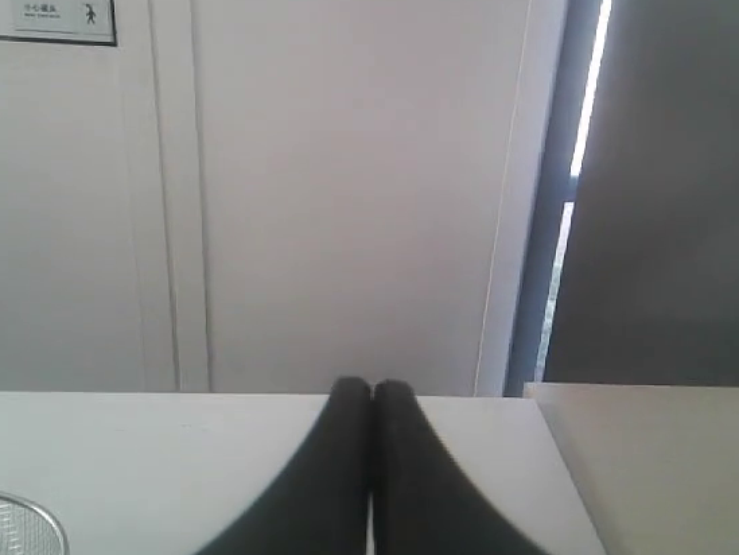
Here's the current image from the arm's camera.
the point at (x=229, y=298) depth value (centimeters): 107
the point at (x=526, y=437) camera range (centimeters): 80
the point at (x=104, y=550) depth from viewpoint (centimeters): 64
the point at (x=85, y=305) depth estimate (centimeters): 107
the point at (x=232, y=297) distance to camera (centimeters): 107
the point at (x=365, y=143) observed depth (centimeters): 97
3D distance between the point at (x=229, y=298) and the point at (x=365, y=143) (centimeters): 33
